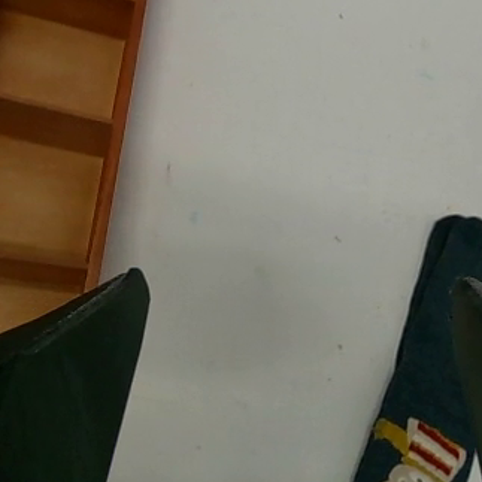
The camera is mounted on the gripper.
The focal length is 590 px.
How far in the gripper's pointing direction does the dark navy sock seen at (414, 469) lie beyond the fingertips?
3.6 centimeters
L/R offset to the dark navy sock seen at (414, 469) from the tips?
6.7 centimeters to the right
